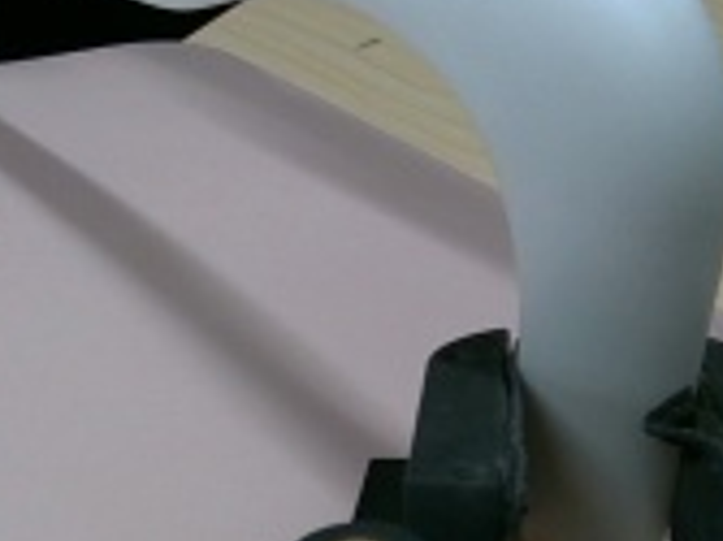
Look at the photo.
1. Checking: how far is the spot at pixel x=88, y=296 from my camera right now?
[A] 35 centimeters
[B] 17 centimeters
[B] 17 centimeters
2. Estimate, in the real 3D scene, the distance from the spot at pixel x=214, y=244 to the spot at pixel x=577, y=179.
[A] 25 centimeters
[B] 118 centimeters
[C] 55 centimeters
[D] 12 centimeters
[D] 12 centimeters
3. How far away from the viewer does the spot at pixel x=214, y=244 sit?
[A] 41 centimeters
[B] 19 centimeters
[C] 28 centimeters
[B] 19 centimeters
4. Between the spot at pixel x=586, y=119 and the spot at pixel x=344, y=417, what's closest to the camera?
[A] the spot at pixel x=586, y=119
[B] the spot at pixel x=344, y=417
[A] the spot at pixel x=586, y=119
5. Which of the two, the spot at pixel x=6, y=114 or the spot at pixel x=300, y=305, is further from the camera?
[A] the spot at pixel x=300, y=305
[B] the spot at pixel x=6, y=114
[B] the spot at pixel x=6, y=114
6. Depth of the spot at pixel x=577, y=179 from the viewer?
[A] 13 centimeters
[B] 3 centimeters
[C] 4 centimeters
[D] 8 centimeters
[D] 8 centimeters
